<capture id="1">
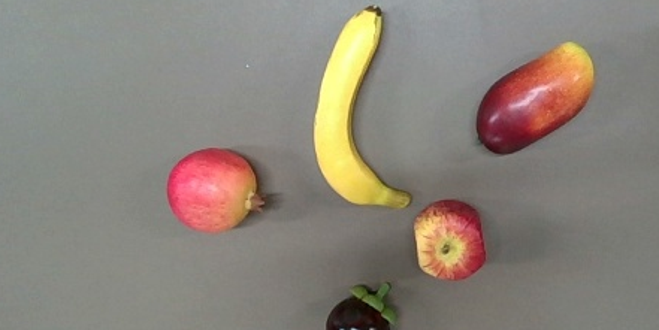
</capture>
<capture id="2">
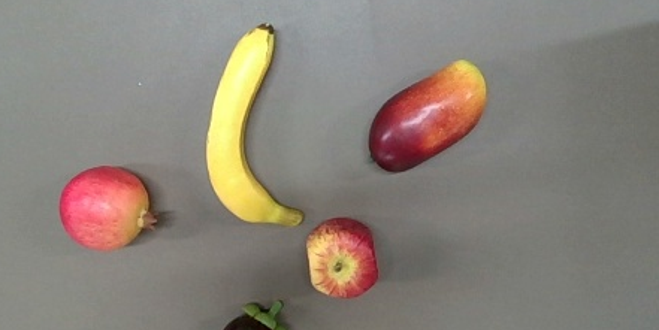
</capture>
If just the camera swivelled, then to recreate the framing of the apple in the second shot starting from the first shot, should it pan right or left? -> Right.
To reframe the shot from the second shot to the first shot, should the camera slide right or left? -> Left.
